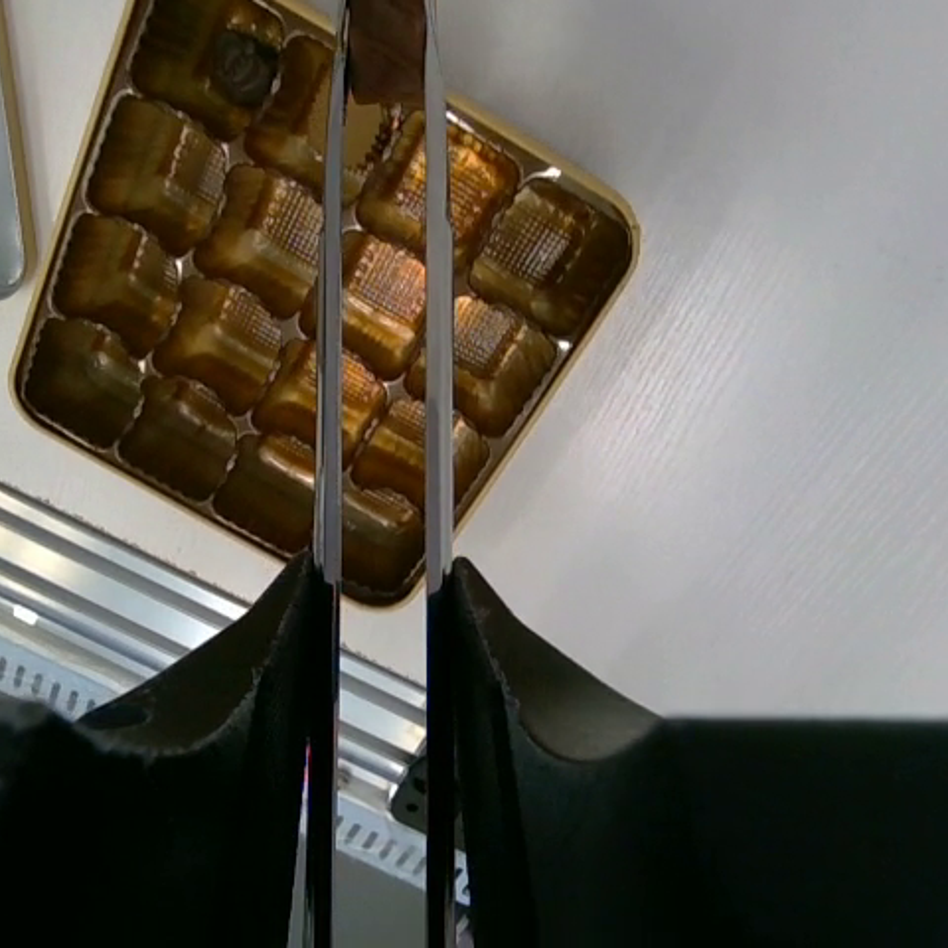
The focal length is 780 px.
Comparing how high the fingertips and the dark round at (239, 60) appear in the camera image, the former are lower.
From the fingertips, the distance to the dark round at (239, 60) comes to 211 mm.
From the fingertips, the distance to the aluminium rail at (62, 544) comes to 298 mm.
